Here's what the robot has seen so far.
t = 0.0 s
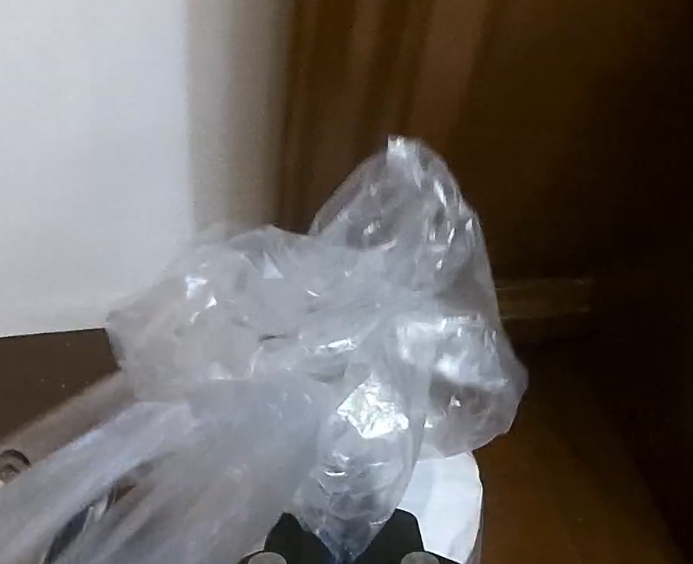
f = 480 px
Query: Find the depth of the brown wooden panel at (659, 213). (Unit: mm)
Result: 191 millimeters
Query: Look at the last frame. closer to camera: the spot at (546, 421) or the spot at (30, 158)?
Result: the spot at (30, 158)
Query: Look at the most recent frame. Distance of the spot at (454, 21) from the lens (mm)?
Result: 138 millimeters
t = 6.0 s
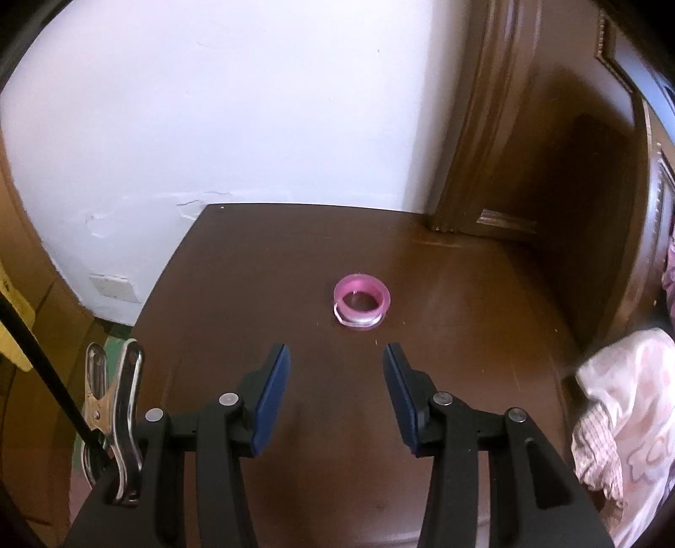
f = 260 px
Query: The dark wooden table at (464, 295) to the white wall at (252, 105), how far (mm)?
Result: 291 millimeters
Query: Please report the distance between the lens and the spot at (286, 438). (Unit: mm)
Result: 139 millimeters
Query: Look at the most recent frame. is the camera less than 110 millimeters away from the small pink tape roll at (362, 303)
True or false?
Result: false
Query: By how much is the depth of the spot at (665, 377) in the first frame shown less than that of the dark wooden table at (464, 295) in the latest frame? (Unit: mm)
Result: 36 millimeters
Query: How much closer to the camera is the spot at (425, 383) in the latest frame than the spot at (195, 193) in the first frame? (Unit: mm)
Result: 113 millimeters
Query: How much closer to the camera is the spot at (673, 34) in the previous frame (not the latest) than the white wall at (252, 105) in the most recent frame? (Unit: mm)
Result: 63 millimeters
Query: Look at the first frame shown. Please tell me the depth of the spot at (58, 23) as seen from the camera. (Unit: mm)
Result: 136 millimeters
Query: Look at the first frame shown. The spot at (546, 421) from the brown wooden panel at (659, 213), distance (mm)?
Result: 115 millimeters
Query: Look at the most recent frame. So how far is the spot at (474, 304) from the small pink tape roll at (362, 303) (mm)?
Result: 108 millimeters
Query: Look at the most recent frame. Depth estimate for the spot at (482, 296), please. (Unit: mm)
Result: 226 millimeters
